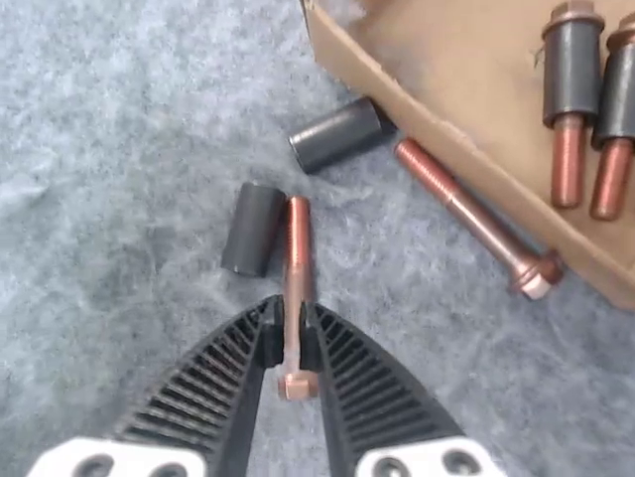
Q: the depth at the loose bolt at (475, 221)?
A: Around 16.6 centimeters.
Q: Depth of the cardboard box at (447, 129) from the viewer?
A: I'd say 15.0 centimeters.
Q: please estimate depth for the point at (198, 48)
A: Maybe 20.6 centimeters.
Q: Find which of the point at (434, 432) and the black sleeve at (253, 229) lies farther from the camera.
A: The black sleeve at (253, 229), it's more distant.
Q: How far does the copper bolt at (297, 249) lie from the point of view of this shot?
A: About 17.8 centimeters.
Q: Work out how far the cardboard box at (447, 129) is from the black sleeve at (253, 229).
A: Somewhere around 8.1 centimeters.
